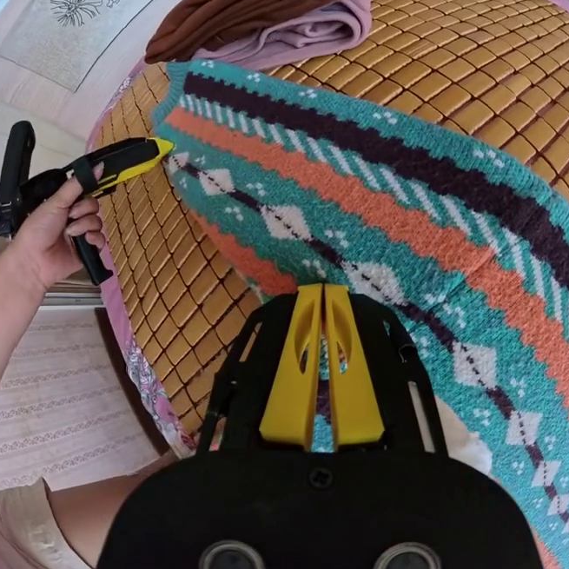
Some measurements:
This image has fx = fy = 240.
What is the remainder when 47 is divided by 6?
The remainder is 5, because 6 times 7 is 42.

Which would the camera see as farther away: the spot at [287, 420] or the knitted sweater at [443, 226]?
The knitted sweater at [443, 226].

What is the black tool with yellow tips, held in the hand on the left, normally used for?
It is used for gripping and picking things up.

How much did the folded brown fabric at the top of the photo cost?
The photo doesn't show what the brown fabric cost, so I can't tell.

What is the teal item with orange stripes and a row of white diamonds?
A patterned knitted garment

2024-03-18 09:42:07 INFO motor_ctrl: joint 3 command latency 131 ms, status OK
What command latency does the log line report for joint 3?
131 ms

